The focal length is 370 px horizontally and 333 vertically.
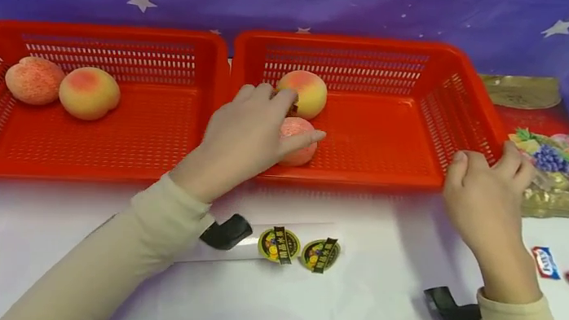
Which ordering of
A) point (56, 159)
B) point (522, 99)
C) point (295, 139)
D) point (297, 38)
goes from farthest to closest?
point (522, 99) → point (297, 38) → point (56, 159) → point (295, 139)

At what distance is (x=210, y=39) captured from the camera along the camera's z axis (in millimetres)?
515

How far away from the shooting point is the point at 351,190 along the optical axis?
55.4 centimetres

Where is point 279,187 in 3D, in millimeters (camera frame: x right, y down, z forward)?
(-8, 43, 530)

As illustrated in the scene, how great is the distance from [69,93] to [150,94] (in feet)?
0.415

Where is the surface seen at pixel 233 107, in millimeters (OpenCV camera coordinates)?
(-49, -56, 350)

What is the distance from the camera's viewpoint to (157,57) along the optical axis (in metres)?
0.553

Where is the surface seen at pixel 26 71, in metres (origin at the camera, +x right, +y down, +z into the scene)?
(-0.353, -0.135, 0.466)

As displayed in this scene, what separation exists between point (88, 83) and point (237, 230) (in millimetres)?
316

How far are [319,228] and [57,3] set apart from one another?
52.9 cm

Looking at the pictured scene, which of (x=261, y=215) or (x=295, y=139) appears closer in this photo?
(x=295, y=139)

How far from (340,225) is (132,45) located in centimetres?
41.6

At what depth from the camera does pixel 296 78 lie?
55.4cm

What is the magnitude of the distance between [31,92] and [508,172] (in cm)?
60.6

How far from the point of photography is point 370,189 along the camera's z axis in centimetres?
56.2

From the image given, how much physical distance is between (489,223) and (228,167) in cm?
26.4

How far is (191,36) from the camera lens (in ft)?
1.703

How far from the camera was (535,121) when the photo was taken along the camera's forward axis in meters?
0.617

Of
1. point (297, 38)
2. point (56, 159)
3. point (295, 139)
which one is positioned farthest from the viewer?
point (297, 38)

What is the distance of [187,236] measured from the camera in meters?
0.295

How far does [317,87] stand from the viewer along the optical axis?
547mm

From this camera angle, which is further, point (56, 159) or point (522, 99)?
point (522, 99)

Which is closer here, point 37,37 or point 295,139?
point 295,139
